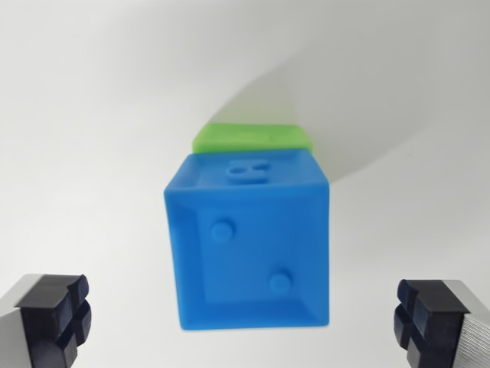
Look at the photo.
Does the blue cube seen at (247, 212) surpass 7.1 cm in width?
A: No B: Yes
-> A
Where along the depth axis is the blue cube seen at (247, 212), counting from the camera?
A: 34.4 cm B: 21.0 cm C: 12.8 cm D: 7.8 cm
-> C
